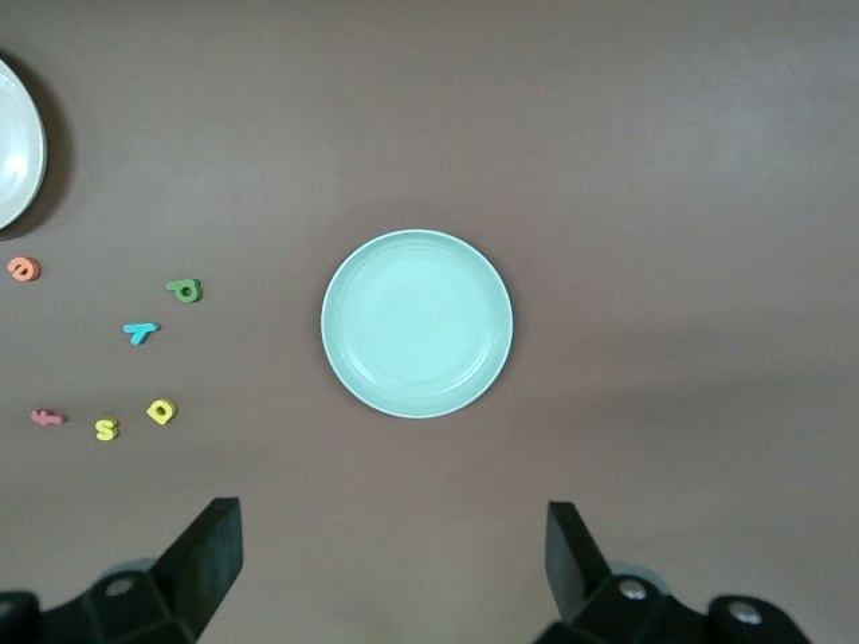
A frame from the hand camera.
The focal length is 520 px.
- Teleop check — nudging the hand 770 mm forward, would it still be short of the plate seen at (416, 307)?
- no
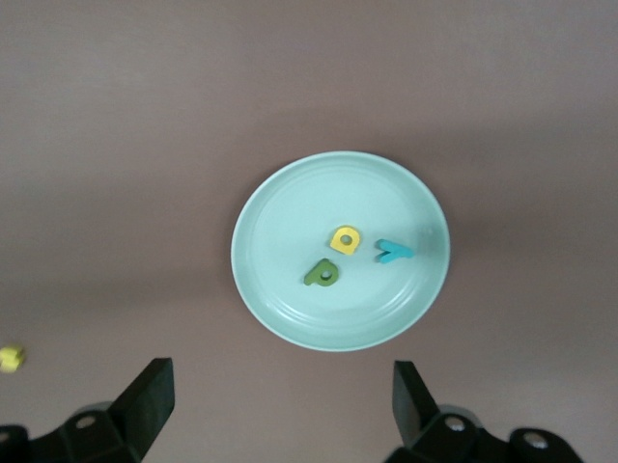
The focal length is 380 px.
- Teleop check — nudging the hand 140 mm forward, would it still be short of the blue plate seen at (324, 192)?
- yes
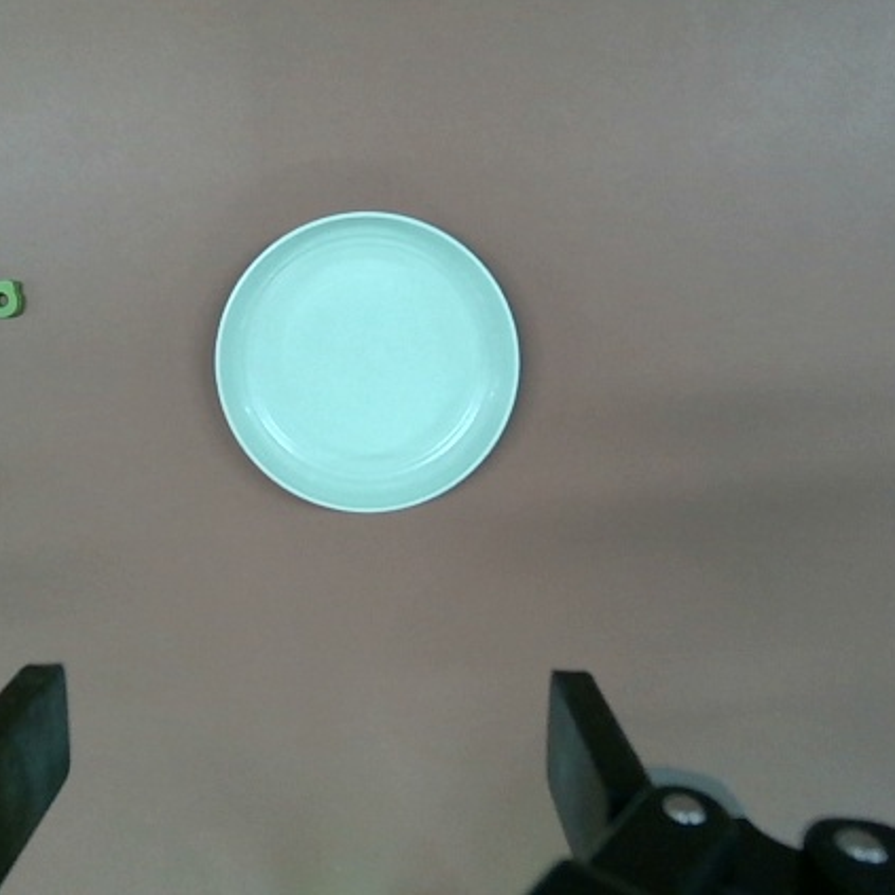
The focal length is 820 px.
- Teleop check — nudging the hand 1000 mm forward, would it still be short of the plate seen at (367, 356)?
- no
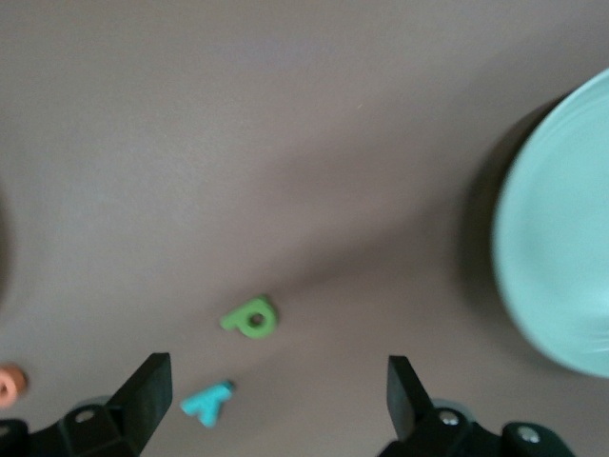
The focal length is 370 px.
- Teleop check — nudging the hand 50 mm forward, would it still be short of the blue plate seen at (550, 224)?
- yes
